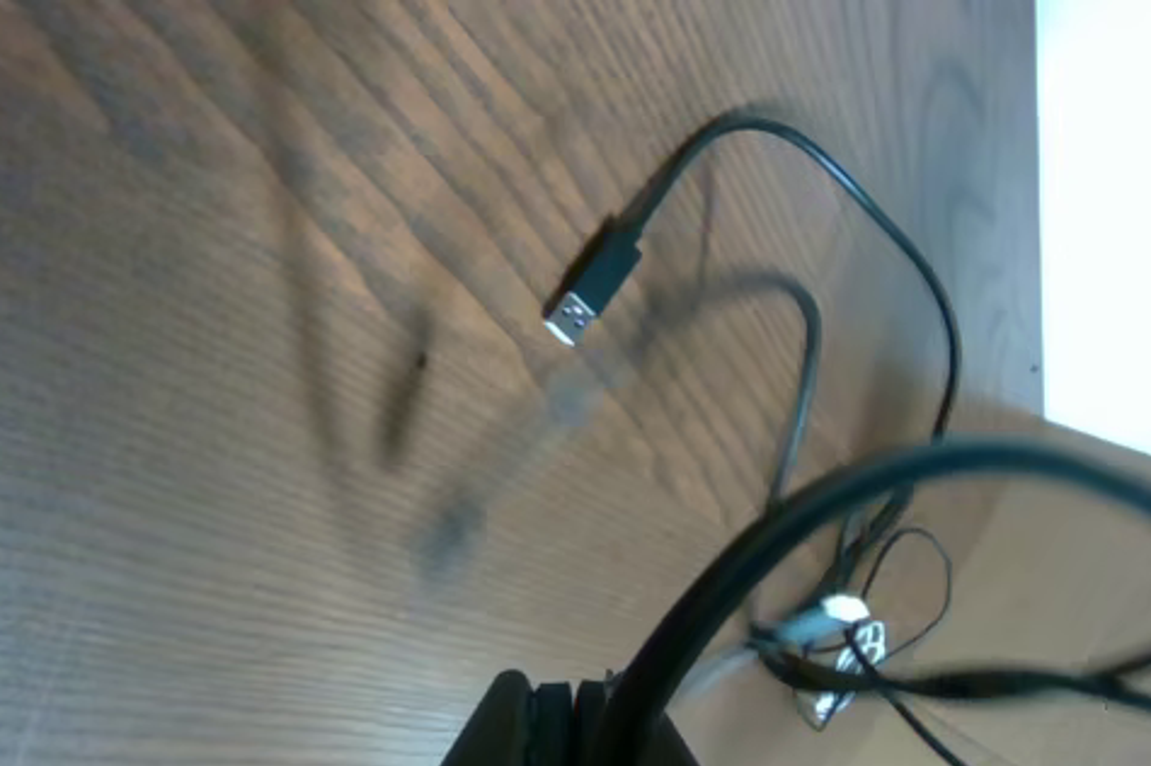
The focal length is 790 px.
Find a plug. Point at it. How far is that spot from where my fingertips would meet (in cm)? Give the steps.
Where the fingertips would meet: at (562, 716), depth: about 9.5 cm
Plug: at (599, 270), depth: about 26.3 cm
Ahead = object depth - fingertip depth = 26.3 - 9.5 = 16.8 cm
Right of the fingertips: about 1.1 cm
Down from the fingertips: about -9.0 cm
Total distance = sqrt(ahead^2 + right^2 + down^2) = sqrt(16.8^2 + 1.1^2 + (-9.0)^2) = 19.1 cm
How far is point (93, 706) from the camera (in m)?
0.20
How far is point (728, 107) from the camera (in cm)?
28.4
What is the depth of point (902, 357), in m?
0.53
